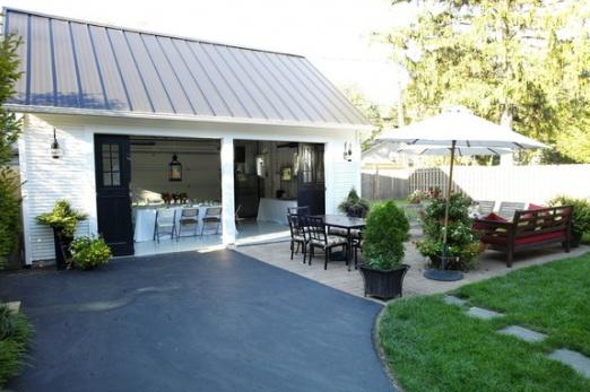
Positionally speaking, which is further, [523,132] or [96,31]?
[523,132]

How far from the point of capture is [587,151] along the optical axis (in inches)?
710

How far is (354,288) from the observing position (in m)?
5.96

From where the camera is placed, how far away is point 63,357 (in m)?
3.85

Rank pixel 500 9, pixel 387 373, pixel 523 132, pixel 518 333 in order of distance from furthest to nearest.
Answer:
pixel 523 132 > pixel 500 9 > pixel 518 333 > pixel 387 373

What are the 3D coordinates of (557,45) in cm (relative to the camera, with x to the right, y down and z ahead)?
(883, -505, 1380)

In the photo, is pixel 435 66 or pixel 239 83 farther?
pixel 435 66

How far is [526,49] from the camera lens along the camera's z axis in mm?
14368

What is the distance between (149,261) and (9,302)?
273 centimetres

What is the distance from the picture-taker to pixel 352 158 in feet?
37.4

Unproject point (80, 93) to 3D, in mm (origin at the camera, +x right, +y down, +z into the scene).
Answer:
(-3999, -1918, 7833)

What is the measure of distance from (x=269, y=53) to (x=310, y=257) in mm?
7379

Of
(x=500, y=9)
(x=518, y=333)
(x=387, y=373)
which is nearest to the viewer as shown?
(x=387, y=373)

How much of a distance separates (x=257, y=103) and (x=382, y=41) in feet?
28.8

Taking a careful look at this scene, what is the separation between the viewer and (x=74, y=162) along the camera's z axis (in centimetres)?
790

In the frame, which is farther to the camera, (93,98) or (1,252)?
(93,98)

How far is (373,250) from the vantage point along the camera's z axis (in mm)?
5495

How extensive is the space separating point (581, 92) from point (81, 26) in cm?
1536

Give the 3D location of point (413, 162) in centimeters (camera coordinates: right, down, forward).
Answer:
(925, -264, 3215)

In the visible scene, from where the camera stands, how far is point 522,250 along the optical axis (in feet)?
24.4

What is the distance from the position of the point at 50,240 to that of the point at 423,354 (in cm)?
699

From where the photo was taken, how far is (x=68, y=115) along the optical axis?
777 cm

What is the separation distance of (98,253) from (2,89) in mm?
4292
